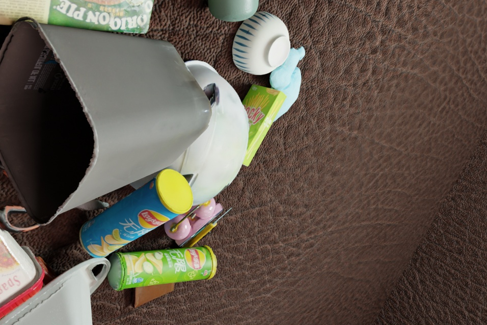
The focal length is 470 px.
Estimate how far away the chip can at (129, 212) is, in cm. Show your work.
Edges: (80, 242), (188, 183)
Physical size across the line of sight ≈ 19.8 cm
Size in pixels = √((188 - 80)² + (242 - 183)²) = 123 px
Distance = focal length × physical size / size in pixels = 470 × 19.8 / 123 = 75.7 cm
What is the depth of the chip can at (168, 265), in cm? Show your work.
Edges: (108, 273), (217, 264)
Physical size across the line of sight ≈ 21.9 cm
Size in pixels = √((217 - 108)² + (273 - 264)²) = 109 px
Distance = focal length × physical size / size in pixels = 470 × 21.9 / 109 = 94.4 cm
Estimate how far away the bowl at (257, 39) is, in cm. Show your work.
Edges: (260, 11), (260, 75)
Physical size across the line of sight ≈ 11.8 cm
Size in pixels = 75 - 11 = 64 px
Distance = focal length × physical size / size in pixels = 470 × 11.8 / 64 = 86.7 cm
